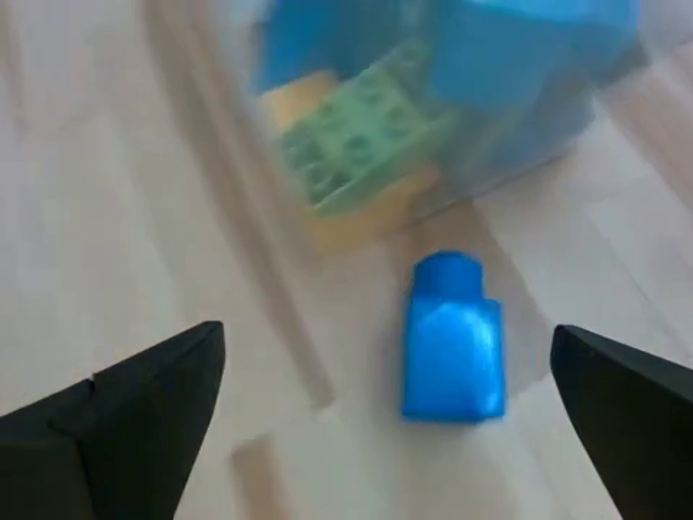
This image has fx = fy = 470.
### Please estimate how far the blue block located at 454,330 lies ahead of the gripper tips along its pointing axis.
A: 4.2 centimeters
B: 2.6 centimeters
A

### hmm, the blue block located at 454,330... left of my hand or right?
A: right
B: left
A

